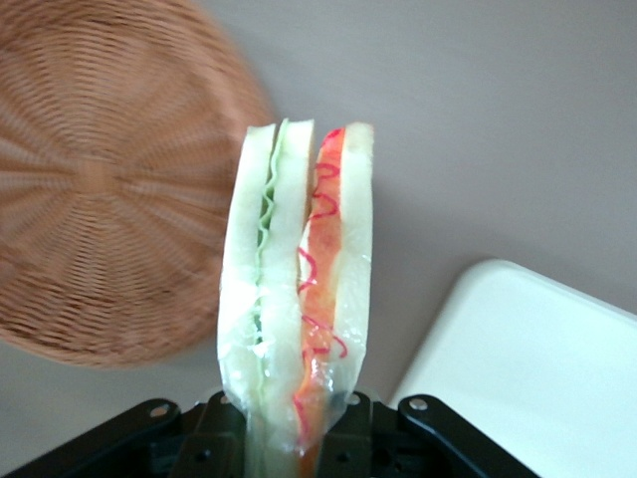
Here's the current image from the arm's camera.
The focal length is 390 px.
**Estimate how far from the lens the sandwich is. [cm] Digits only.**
10.5

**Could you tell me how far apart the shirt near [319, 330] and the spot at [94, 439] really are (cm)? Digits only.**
shirt not found

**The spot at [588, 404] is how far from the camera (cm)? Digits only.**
35.5

